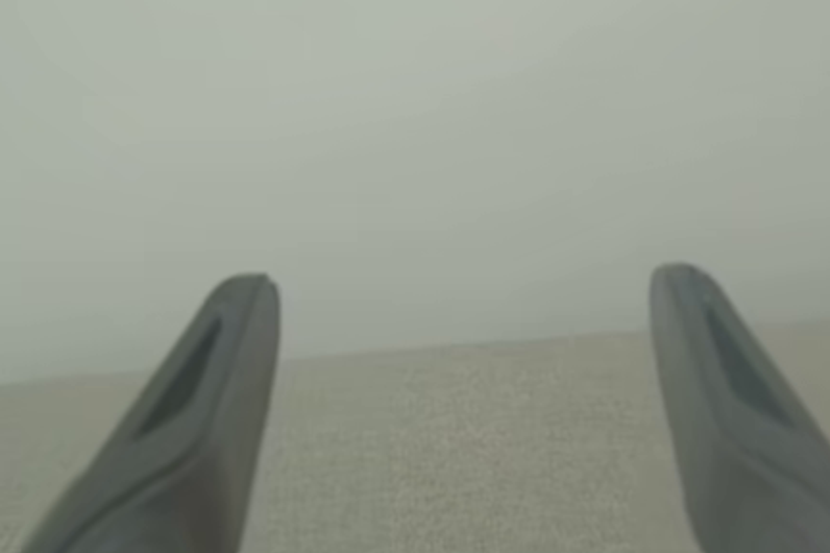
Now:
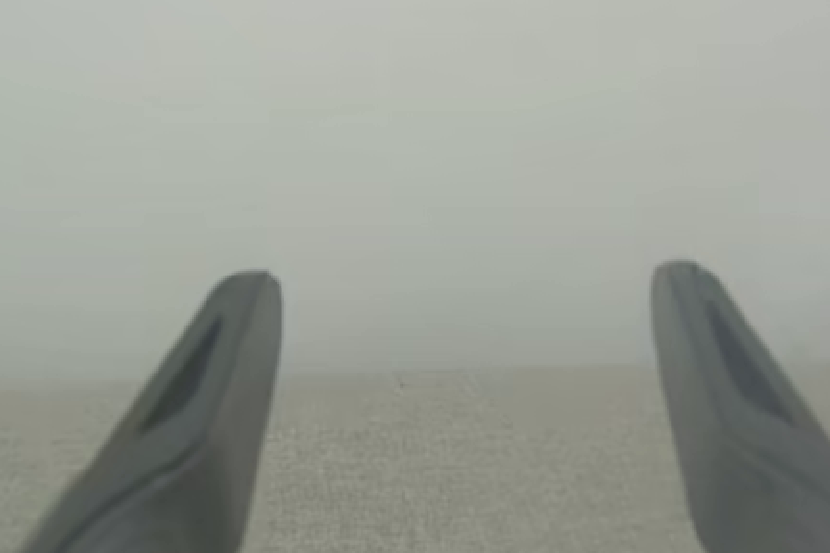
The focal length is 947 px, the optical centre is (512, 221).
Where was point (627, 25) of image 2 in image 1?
[806, 15]
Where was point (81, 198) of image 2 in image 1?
[349, 205]
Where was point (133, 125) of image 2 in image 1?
[388, 141]
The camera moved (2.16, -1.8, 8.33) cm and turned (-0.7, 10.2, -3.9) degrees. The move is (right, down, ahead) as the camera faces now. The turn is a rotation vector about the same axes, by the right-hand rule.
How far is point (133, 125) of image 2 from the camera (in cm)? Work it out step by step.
Same point in image 1: (388, 141)
Lens distortion: small
With the camera's turn undone = (388, 141) rotated by (0.7, -10.2, 3.9) degrees = (217, 111)
Disparity in x = 217 − 133 = 84 px
Pixels from centre = 217 − 512 = -295 px
Depth = (focal length × move right − pixels from centre × move ahead) / disparity = (947 × 2.16 − (-295) × 8.33) / 84 = (2045.52 − (-2457.35)) / 84 = 4502.87 / 84 = 53.6 cm
